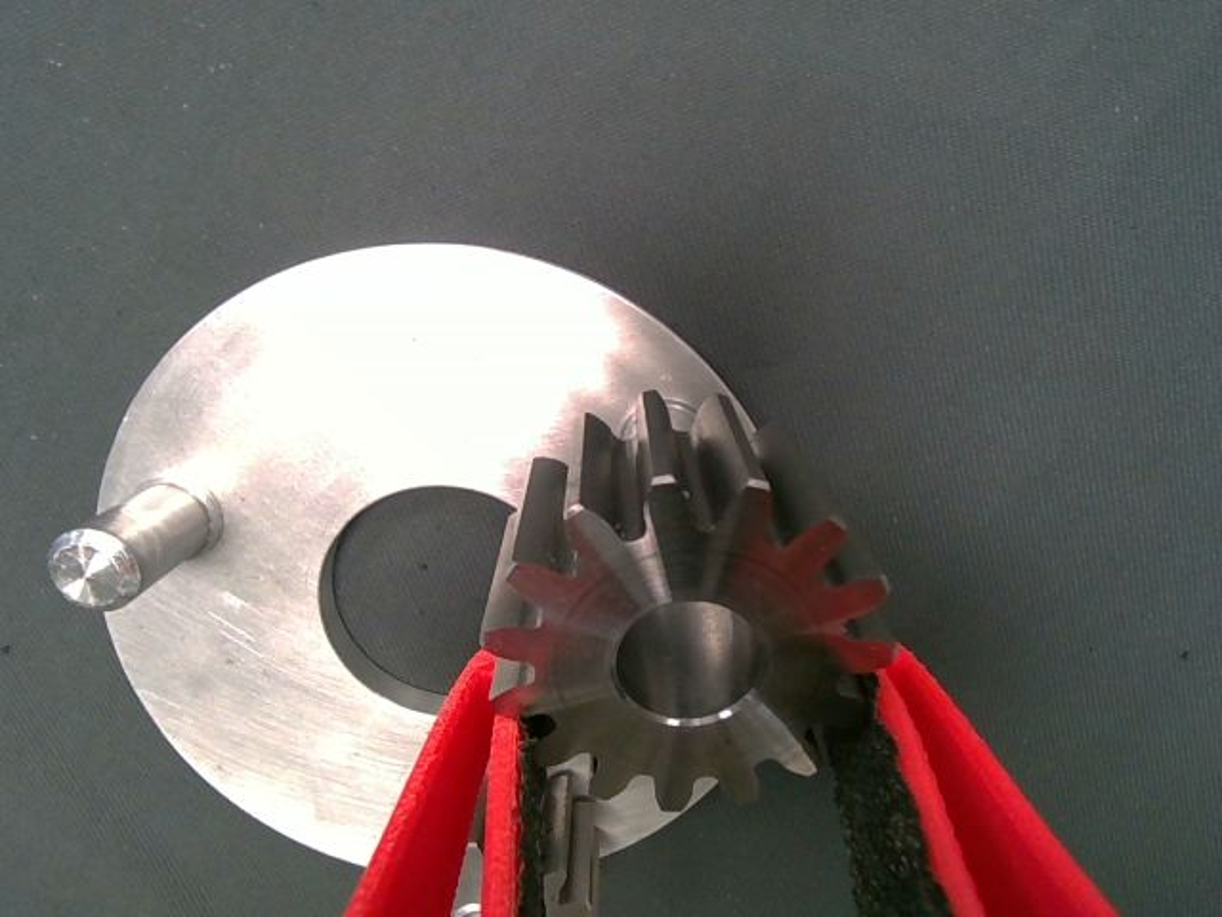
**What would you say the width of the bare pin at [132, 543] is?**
Roughly 1.4 centimetres.

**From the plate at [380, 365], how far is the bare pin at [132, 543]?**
Roughly 5.0 centimetres.

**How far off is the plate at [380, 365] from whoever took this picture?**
Roughly 13.3 centimetres.

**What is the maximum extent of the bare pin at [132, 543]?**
Roughly 3.0 centimetres.

